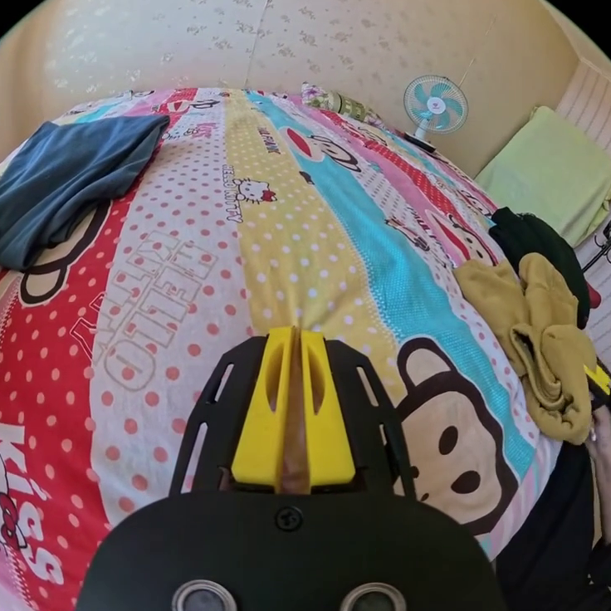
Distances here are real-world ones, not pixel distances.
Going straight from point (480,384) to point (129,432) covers 316 mm.
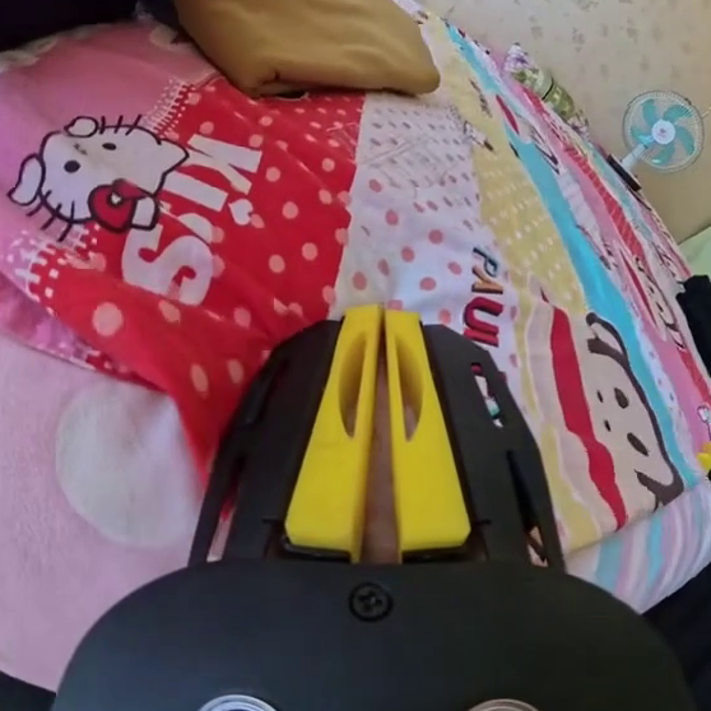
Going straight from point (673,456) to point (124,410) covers 423 mm.
